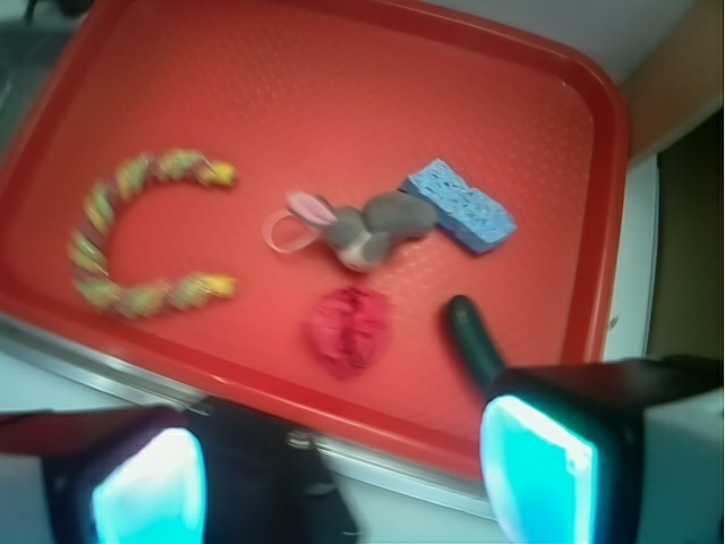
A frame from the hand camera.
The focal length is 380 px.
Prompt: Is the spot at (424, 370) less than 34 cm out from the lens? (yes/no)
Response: yes

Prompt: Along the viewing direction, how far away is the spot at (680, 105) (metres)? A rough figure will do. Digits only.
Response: 0.20

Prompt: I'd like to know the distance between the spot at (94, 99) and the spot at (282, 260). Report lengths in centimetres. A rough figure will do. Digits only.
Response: 19

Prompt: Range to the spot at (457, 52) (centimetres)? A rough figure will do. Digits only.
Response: 27

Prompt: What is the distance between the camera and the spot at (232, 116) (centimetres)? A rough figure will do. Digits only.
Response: 26

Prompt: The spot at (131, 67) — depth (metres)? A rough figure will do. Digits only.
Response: 0.26

